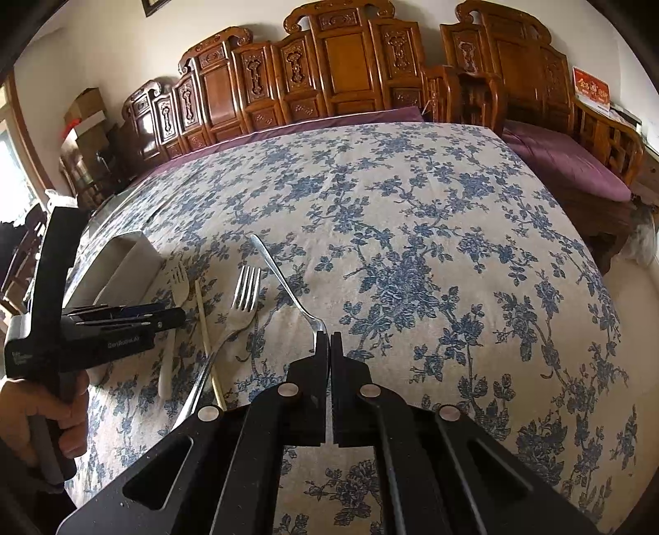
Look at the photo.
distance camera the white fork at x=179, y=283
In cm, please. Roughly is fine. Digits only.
26
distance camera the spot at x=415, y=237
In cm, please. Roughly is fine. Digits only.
23
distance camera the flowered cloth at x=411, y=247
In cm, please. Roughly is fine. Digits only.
22
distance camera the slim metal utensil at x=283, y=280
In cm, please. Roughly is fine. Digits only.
23
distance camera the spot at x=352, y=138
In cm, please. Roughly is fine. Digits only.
44
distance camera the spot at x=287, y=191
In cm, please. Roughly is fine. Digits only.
34
